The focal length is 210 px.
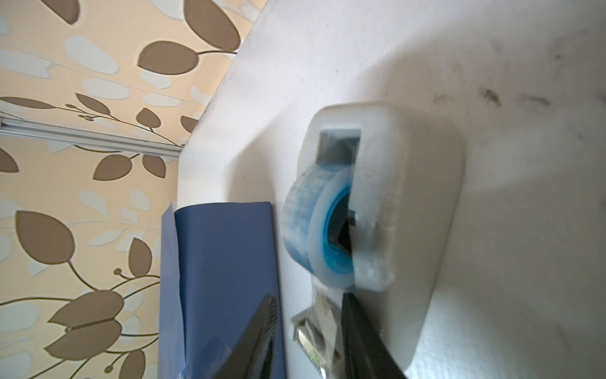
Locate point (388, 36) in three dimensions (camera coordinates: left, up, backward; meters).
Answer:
(-0.046, 0.082, -0.126)

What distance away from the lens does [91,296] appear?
574mm

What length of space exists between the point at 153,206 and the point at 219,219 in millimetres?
689

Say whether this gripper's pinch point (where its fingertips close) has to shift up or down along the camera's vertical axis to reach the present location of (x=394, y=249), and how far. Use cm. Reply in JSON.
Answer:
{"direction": "up", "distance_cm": 3.0}

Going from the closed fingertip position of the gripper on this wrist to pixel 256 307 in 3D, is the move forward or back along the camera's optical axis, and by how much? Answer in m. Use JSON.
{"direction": "forward", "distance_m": 0.080}

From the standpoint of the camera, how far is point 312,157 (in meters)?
0.094

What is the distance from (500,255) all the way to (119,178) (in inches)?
34.64

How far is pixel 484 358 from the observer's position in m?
0.084

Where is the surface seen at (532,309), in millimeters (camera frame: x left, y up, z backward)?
(-78, -42, -75)

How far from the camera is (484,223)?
0.282 ft

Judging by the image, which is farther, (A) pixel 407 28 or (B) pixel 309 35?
(B) pixel 309 35

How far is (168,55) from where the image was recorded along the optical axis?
37.4 cm

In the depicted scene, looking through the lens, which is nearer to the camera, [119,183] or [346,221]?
[346,221]

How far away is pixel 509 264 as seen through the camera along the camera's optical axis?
0.080 meters

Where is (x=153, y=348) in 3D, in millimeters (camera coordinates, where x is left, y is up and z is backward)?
(476, -461, -635)

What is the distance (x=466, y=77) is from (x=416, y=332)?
111 millimetres

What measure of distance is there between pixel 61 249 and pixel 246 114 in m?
0.674

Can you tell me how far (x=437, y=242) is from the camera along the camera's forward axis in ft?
0.293

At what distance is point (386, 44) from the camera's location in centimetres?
12.7

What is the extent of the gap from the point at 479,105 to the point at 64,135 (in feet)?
2.955

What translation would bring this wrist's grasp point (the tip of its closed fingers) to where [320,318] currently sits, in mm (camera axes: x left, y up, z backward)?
(-6, -13, -13)

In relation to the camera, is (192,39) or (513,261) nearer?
(513,261)

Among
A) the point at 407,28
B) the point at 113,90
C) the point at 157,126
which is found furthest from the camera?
the point at 157,126

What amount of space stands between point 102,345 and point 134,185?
0.417m

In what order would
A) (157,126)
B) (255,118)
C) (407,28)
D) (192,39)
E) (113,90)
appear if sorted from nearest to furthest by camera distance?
(407,28) < (255,118) < (192,39) < (113,90) < (157,126)

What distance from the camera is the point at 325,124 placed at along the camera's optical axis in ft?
0.296

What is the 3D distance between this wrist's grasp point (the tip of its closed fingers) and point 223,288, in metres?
0.098
